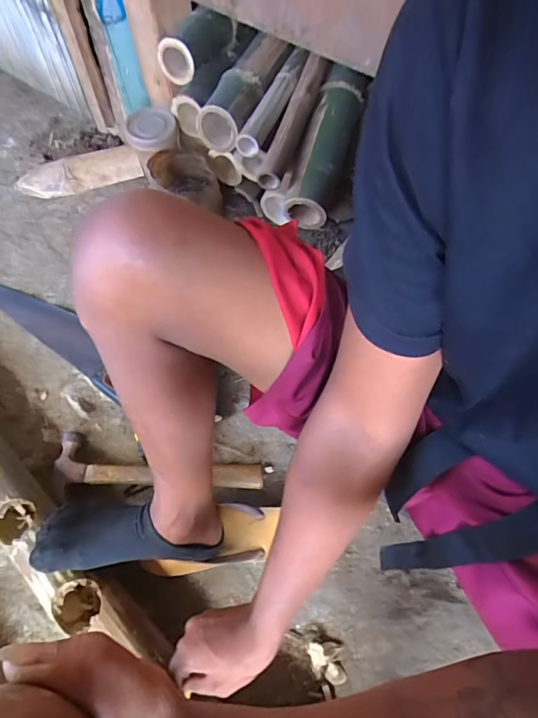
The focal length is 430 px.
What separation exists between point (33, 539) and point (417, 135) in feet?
2.08

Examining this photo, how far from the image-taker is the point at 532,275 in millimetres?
191

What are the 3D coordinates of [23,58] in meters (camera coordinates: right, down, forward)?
(-0.649, -0.795, 1.126)

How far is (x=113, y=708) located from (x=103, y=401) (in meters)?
0.64

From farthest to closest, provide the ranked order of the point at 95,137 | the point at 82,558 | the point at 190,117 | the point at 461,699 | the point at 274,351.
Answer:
1. the point at 95,137
2. the point at 190,117
3. the point at 82,558
4. the point at 274,351
5. the point at 461,699

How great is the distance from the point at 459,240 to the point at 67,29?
113.3 centimetres

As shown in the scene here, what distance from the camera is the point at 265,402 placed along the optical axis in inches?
17.35

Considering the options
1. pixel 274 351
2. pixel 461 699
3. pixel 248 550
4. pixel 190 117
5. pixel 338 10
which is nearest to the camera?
pixel 461 699

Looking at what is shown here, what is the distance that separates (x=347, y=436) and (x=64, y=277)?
0.78 metres

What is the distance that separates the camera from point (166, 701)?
0.17 meters

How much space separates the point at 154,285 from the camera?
332 millimetres

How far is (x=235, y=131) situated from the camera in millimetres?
816

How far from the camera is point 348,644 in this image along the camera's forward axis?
59.5 cm

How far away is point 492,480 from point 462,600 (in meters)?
0.35

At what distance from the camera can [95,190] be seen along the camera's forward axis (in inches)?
39.14

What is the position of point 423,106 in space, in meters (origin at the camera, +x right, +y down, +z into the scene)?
(0.065, -0.106, 0.180)

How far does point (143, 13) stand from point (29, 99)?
0.59 meters

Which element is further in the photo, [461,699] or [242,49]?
[242,49]

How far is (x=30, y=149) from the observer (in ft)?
3.63

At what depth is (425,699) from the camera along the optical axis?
9.00 inches

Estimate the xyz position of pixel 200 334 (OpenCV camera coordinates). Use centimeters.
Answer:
(-6.0, -2.1, 37.4)

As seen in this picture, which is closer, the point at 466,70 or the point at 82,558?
the point at 466,70

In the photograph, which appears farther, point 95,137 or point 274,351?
point 95,137
